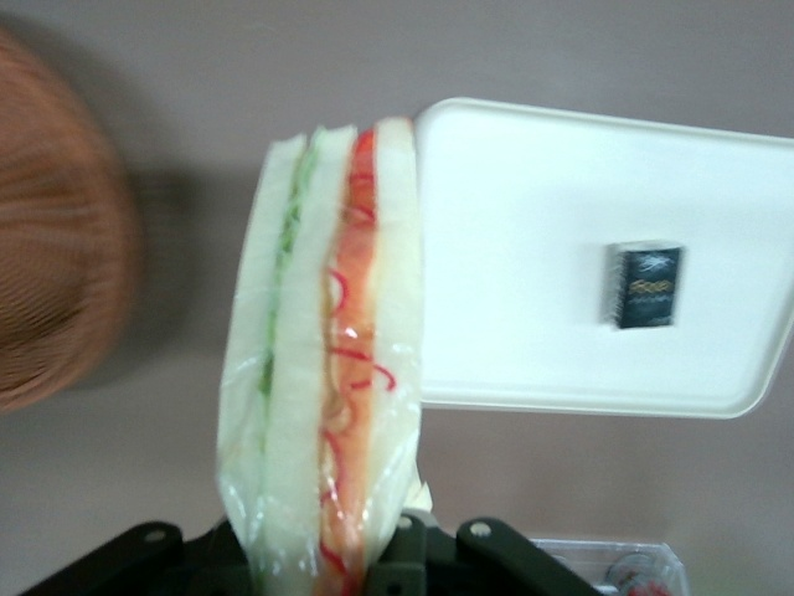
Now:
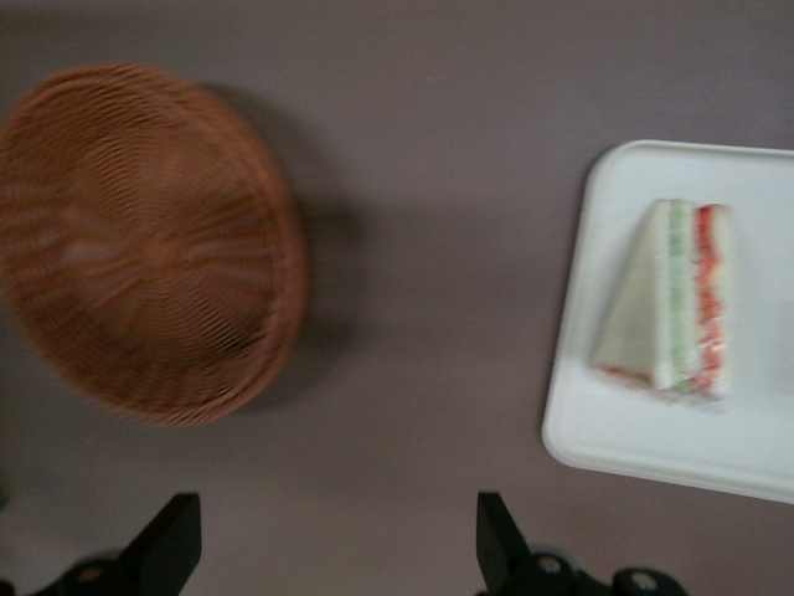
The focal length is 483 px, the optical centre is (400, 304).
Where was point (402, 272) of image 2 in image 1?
[239, 231]
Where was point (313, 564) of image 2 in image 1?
hidden
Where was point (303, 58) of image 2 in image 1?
out of view
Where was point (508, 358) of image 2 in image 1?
hidden
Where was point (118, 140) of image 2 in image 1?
out of view
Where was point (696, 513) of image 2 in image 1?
[523, 434]
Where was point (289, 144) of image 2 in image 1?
[96, 91]
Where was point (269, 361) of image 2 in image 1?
[94, 332]
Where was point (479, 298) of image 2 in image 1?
hidden
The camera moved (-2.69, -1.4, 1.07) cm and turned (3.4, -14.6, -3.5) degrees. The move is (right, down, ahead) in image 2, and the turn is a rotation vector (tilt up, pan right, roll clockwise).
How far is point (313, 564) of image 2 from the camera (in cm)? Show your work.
Match in image 1: hidden, so can't triangulate
Depth ≈ 50.9 cm
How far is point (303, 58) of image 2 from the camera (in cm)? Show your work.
Match in image 1: out of view, so can't triangulate
Depth ≈ 37.5 cm
